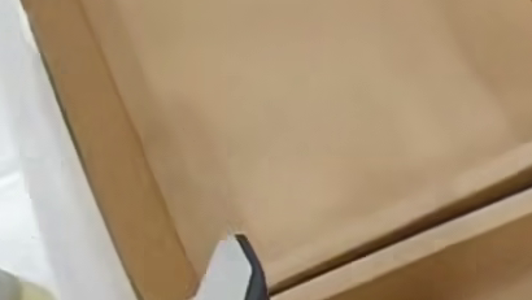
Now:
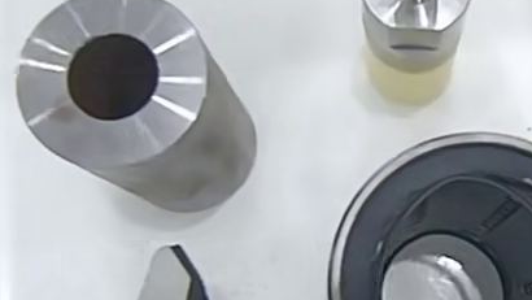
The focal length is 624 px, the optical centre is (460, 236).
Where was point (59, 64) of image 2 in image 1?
out of view
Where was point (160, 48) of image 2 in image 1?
out of view
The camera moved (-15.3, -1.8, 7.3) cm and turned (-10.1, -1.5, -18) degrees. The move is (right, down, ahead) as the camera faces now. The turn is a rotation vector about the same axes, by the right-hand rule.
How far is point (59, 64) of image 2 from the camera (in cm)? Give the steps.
Match in image 1: out of view, so can't triangulate
Depth by eye ≈ 12.2 cm
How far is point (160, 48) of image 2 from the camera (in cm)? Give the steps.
Match in image 1: out of view, so can't triangulate
Depth by eye ≈ 12.4 cm
